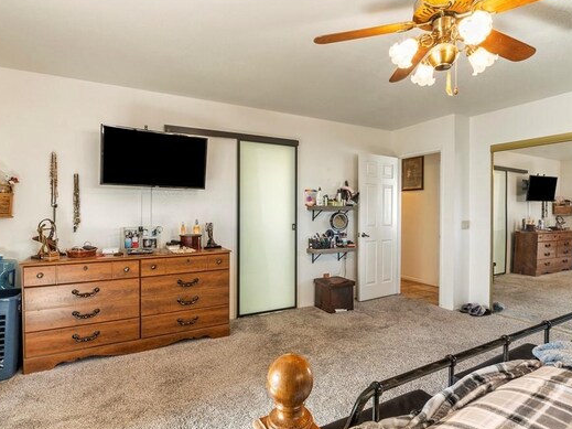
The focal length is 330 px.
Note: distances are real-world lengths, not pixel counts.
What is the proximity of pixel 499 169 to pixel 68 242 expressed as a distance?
183 inches

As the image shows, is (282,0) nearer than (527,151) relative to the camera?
Yes

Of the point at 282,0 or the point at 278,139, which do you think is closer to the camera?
the point at 282,0

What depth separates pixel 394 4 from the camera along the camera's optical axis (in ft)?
6.12

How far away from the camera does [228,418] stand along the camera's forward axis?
1.96 meters

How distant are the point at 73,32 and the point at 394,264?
433 centimetres

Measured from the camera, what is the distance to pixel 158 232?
3398 mm

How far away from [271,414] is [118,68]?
9.92ft

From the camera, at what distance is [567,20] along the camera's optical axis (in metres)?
1.96

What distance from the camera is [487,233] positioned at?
3.93 metres

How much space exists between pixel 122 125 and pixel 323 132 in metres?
2.35

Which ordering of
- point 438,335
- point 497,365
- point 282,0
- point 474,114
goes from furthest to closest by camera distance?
point 474,114 > point 438,335 > point 282,0 > point 497,365

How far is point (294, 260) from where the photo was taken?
4.14m

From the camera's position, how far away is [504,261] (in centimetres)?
390

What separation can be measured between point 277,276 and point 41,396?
7.79 feet

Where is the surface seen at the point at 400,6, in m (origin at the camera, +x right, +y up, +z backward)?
(0.67, 1.22, -1.88)

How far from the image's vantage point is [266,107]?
3.83m

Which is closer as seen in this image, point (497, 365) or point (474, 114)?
point (497, 365)

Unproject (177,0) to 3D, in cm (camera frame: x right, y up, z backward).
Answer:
(-62, 123, -190)

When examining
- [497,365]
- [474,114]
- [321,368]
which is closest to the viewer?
[497,365]

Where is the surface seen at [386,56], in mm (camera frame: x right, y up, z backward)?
(778, 1217, -2489)

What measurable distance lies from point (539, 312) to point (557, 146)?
5.97 feet

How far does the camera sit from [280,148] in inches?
159
